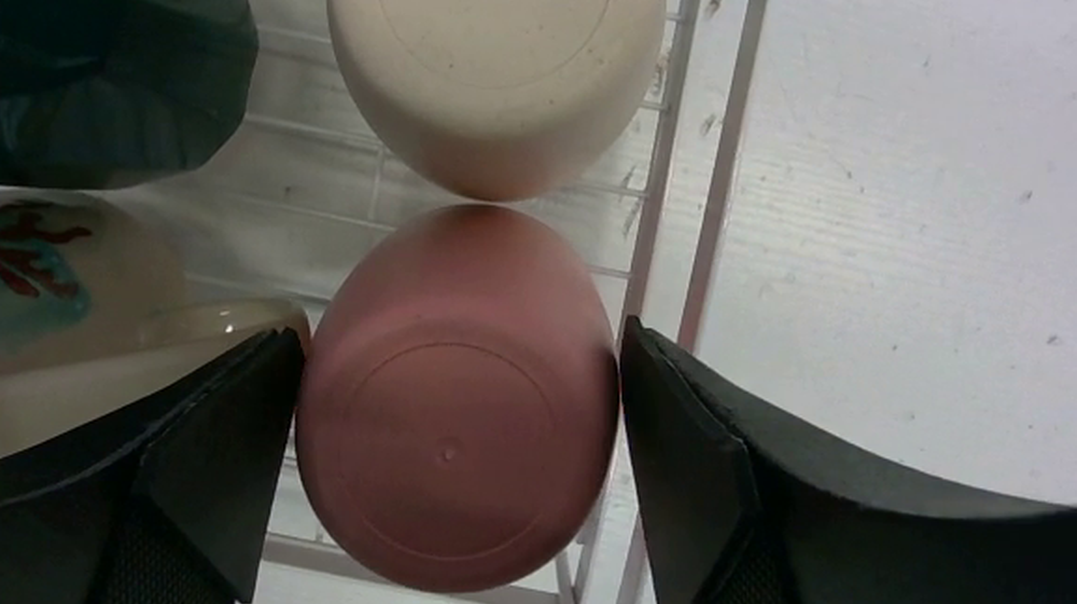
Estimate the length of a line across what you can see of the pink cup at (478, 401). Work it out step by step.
Actual size ~ 5.3 cm
Endpoints: (306, 367), (615, 429)
Apparent size = sqrt((615 - 306)**2 + (429 - 367)**2) = 315 px
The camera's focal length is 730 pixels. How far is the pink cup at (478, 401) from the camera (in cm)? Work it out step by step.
Distance = focal length * actual size / apparent size = 730 * 5.3 / 315 = 12.3 cm
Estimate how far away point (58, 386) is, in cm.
14.0
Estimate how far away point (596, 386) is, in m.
0.121
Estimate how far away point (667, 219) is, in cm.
26.4
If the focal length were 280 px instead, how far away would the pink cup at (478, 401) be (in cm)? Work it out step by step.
Distance = focal length * actual size / apparent size = 280 * 5.3 / 315 = 4.7 cm
